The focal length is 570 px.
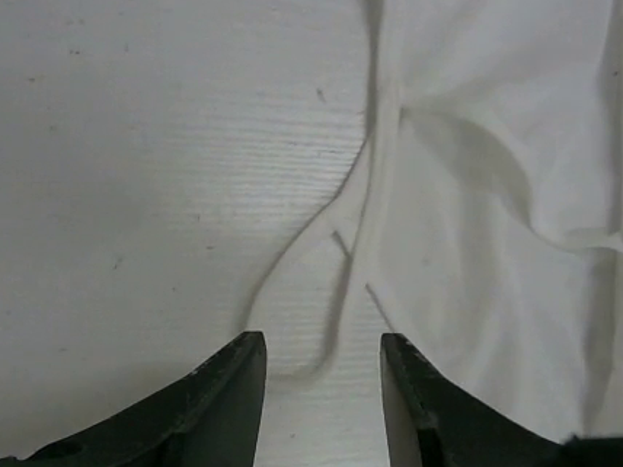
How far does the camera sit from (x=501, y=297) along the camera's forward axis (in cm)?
22.5

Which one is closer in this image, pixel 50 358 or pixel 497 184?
pixel 50 358

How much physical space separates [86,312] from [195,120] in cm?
7.3

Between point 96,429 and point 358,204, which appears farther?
point 358,204

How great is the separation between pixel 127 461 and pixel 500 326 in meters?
0.186

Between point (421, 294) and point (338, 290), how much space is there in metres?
0.034

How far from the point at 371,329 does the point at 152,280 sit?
0.262 ft

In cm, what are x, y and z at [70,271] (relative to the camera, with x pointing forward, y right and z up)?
(18.1, -7.6, -1.2)

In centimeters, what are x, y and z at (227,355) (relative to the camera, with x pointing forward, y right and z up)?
(12.3, -1.8, -2.7)

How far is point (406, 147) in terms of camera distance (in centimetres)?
21.9

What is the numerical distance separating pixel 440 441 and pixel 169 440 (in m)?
0.038

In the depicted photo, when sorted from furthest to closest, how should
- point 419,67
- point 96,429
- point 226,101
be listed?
point 419,67 > point 226,101 > point 96,429

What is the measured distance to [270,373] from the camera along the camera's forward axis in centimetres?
19.6

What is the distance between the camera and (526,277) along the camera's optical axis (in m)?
0.229

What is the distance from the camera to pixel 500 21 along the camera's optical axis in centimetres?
23.7

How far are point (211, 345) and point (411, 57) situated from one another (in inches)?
5.19

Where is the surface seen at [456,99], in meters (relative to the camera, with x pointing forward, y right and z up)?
(0.227, 0.058, 0.053)

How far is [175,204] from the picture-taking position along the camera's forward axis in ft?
0.631

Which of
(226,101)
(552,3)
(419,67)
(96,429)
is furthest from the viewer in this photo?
(552,3)

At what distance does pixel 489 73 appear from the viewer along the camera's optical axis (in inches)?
9.17

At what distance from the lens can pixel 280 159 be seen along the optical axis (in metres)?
0.204

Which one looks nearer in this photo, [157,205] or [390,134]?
[157,205]

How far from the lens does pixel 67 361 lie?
178 mm
